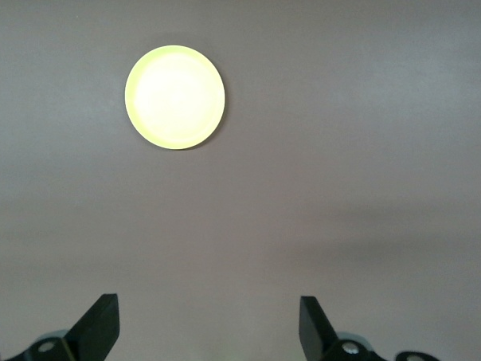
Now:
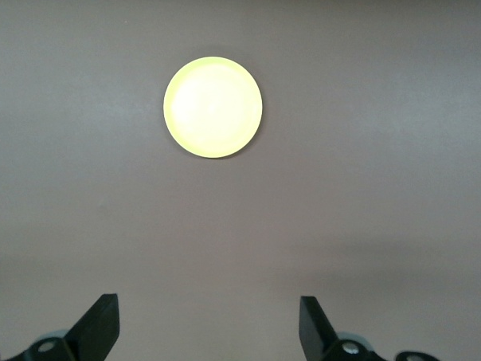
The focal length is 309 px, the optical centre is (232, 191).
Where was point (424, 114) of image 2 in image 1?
[392, 84]
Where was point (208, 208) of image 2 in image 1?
[182, 199]
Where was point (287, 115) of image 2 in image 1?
[252, 99]
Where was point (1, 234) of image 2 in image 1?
out of view
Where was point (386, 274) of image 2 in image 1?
[365, 249]
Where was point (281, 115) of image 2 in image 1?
[245, 99]
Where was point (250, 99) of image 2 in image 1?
[212, 85]
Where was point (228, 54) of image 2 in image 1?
[185, 41]
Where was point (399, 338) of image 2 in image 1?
[382, 309]
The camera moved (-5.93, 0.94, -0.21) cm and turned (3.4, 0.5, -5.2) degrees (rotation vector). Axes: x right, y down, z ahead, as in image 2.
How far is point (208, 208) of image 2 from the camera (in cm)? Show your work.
In image 1: (182, 199)
Lens distortion: small
With the camera's turn undone = (182, 199) rotated by (-3.4, -0.5, 5.2) degrees = (178, 213)
Disparity in x = 178 - 208 = -30 px
Pixels from centre = 178 - 232 = -54 px
Depth = (focal length · move right - pixels from centre · move ahead) / disparity = (309 · (-5.93) - (-54) · (-0.21)) / (-30) = (-1832.37 - 11.34) / (-30) = -1843.71 / (-30) = 61.5 cm
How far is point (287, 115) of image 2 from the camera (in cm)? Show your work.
In image 1: (252, 99)
Lens distortion: small
With the camera's turn undone = (252, 99) rotated by (-3.4, -0.5, 5.2) degrees = (256, 121)
Disparity in x = 256 - 287 = -31 px
Pixels from centre = 256 - 232 = 24 px
Depth = (focal length · move right - pixels from centre · move ahead) / disparity = (309 · (-5.93) - 24 · (-0.21)) / (-31) = (-1832.37 - (-5.04)) / (-31) = -1827.33 / (-31) = 58.9 cm
